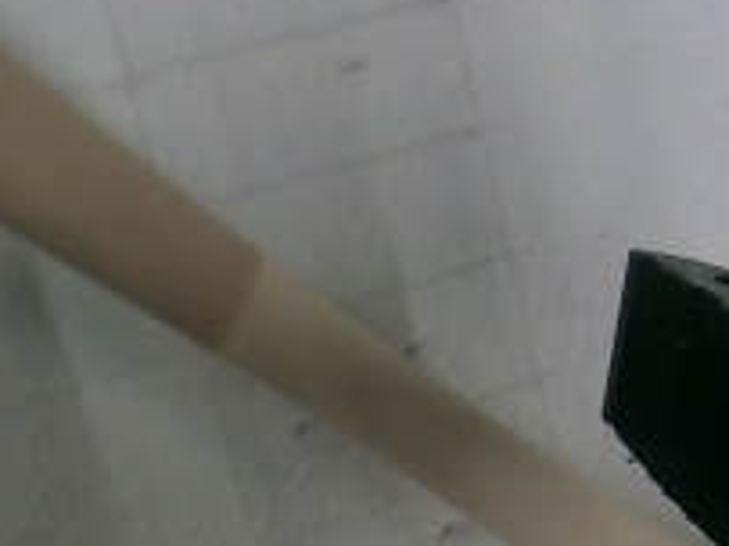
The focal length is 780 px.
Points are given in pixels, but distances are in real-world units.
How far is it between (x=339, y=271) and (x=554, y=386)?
0.038 metres

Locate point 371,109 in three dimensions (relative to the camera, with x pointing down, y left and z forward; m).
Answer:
(-0.023, -0.001, 0.112)

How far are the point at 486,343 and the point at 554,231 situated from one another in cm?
1.9

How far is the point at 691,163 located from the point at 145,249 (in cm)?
8.3

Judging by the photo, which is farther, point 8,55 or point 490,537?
point 490,537

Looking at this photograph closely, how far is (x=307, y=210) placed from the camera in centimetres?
11.0

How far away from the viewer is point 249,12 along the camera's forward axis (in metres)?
0.106

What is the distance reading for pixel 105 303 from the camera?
0.335 feet

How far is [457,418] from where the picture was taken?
11.8 centimetres

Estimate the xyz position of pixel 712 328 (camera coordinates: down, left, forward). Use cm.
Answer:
(0.6, -3.4, 8.6)

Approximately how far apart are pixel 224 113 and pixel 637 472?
0.274 feet

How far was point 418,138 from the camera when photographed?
115mm

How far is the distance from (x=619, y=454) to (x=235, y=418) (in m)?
0.060

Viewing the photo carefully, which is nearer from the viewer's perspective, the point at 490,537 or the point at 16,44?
the point at 16,44

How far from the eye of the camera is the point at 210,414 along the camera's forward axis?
0.108 metres

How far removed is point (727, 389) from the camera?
8.4 centimetres

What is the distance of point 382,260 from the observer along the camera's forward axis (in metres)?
0.115

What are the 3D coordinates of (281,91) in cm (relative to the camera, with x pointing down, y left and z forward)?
(-2.5, 1.2, 10.8)

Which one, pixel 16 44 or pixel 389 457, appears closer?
pixel 16 44

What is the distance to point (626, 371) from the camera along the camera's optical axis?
10.1 centimetres
